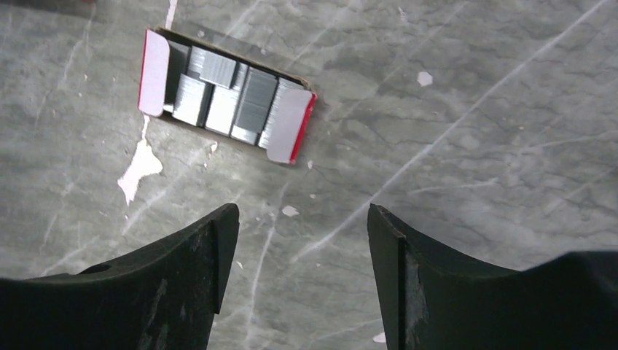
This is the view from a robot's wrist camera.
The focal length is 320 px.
distance camera to the spot at (x=136, y=195) (mm)	171
real distance the spot at (x=281, y=222) to the spot at (x=384, y=181) (mm)	60
the spot at (x=384, y=181) z distance from camera (mm)	166
camera depth of the spot at (x=281, y=222) (mm)	175
the spot at (x=136, y=195)–the spot at (x=224, y=117) distance (mm)	71
nearer item, the spot at (x=139, y=232) vs the spot at (x=224, y=117)	spot at (x=224, y=117)
the spot at (x=224, y=198) / the spot at (x=139, y=232) distance (mm)	56
estimated depth of the spot at (x=347, y=251) (mm)	181
